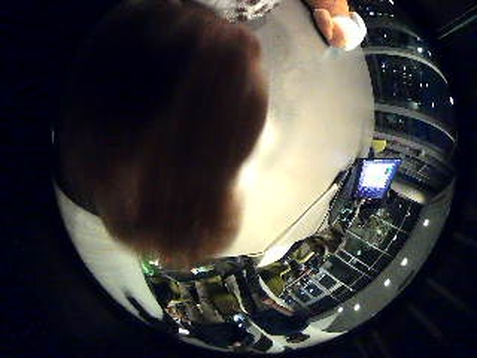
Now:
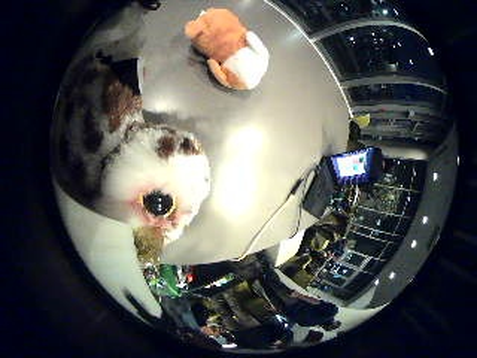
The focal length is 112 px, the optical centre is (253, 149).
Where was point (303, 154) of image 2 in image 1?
[350, 144]
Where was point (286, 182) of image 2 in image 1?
[336, 167]
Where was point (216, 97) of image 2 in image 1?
[314, 38]
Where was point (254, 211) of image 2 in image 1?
[307, 189]
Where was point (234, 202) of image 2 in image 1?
[300, 166]
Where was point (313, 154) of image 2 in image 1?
[353, 150]
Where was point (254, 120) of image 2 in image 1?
[335, 80]
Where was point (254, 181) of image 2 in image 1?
[322, 147]
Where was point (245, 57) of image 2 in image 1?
[350, 24]
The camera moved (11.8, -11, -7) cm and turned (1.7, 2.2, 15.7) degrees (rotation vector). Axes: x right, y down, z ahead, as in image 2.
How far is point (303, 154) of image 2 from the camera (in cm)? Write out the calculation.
Match in image 1: (350, 144)
Lens distortion: too large to triangulate
Estimated depth ≈ 38.3 cm
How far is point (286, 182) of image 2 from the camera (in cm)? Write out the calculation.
Match in image 1: (336, 167)
Lens distortion: too large to triangulate
Estimated depth ≈ 34.4 cm
